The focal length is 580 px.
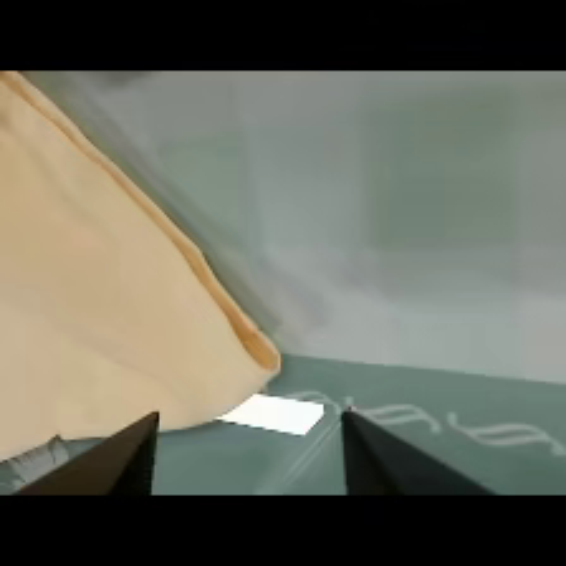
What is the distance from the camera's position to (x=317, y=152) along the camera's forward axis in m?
0.17

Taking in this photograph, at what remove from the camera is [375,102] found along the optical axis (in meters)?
0.16

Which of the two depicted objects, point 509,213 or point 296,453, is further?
point 296,453

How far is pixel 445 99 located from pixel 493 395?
0.09 meters

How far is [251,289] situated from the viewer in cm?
21.1

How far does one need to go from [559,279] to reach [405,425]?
0.231ft

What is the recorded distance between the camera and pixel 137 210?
22.6 centimetres

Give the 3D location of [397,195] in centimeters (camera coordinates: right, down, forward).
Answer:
(4.4, -3.4, 16.6)

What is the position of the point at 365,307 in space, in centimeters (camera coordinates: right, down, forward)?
(3.9, -0.3, 18.6)

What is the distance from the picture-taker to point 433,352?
0.18m

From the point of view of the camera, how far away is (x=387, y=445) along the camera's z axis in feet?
0.53

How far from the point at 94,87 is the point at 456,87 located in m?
0.13

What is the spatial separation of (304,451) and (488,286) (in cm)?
10.1

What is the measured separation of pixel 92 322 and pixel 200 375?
2.52 inches

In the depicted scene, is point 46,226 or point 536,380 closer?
point 536,380

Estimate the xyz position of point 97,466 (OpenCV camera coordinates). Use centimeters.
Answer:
(-3.8, 3.8, 14.7)

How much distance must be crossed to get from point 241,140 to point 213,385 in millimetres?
102

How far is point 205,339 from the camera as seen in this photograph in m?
0.23

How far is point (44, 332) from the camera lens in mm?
297

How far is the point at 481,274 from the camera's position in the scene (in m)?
0.16

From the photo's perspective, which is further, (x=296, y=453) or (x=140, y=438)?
(x=296, y=453)
